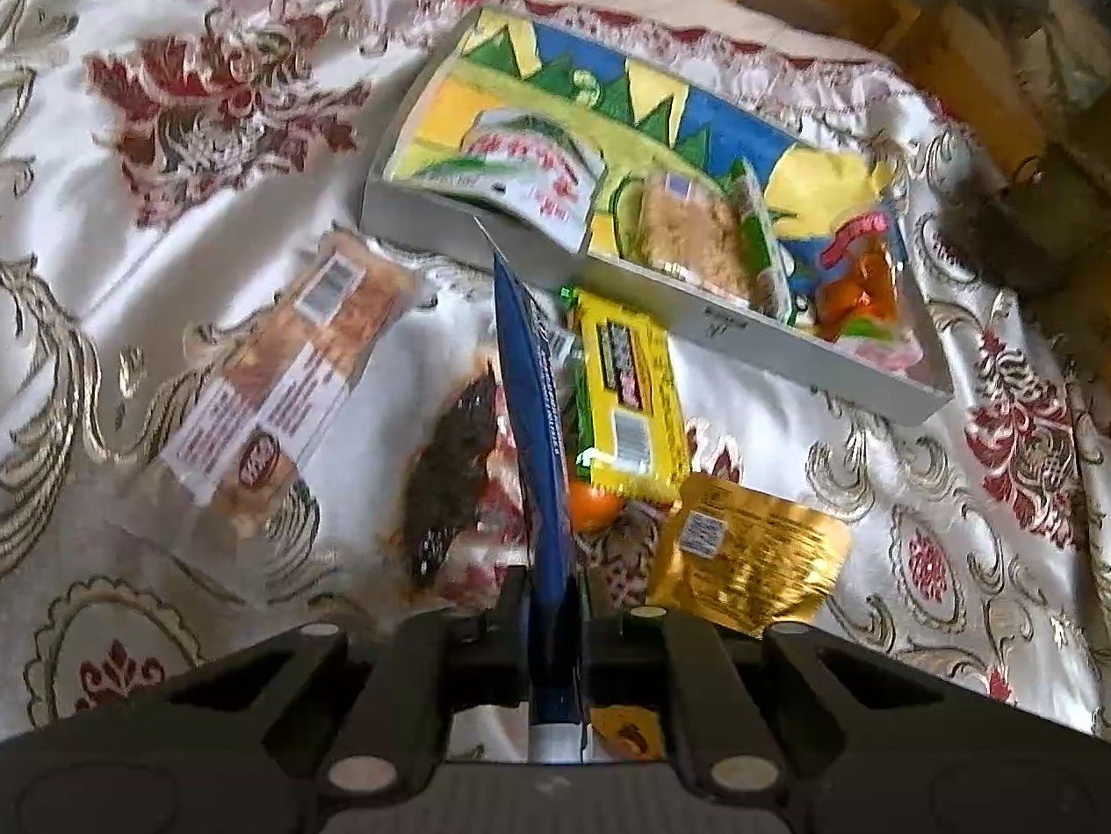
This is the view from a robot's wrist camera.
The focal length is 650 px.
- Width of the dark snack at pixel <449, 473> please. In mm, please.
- 27 millimetres.
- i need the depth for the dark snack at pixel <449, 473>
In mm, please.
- 229 millimetres.
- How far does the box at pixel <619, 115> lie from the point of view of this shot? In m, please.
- 0.432 metres.
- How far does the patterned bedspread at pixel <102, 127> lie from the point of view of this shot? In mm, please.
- 204 millimetres.
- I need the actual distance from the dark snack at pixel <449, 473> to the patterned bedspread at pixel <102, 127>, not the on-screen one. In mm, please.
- 211 millimetres.
